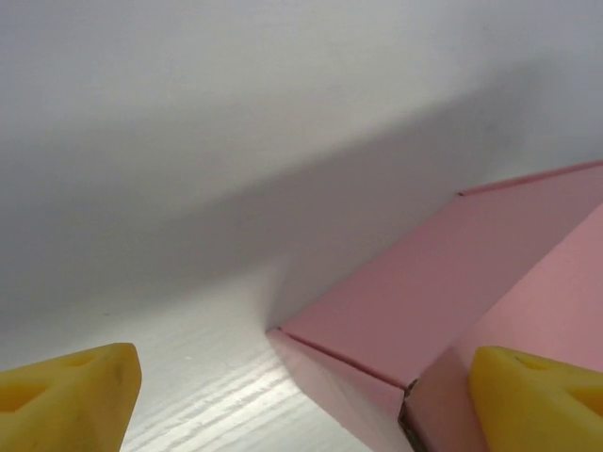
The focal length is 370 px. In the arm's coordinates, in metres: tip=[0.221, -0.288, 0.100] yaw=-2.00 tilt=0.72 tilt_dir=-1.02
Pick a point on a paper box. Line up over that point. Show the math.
Paper box: pixel (443, 282)
Where the gripper would land: (224, 320)
Error right in the image ≈ 0.061 m
Error up in the image ≈ 0.019 m
Image right, in the arm's axes = (cos(yaw), sin(yaw)) = (cos(-2.00), sin(-2.00)) = (-0.416, -0.909)
Image up, in the arm's axes = (-sin(yaw), cos(yaw)) = (0.909, -0.416)
Move = error right × image right + error up × image up = 0.061 × (-0.416, -0.909) + 0.019 × (0.909, -0.416) = (-0.008, -0.063) m
Target = tip + move = (0.221, -0.288) + (-0.008, -0.063) = (0.213, -0.351) m
Distance to move = √((-0.008)² + (-0.063)²) = 0.064 m
Lined up to begin with (within 0.02 m)? 0.064 ≥ 0.02, so no
